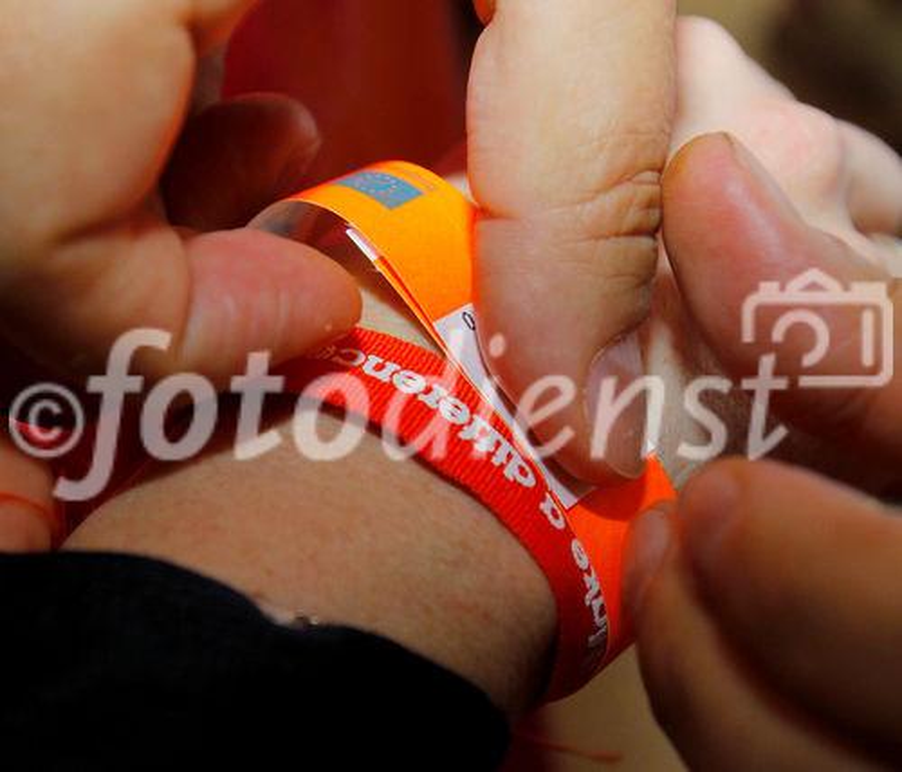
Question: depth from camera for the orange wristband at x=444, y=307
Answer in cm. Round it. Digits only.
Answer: 19

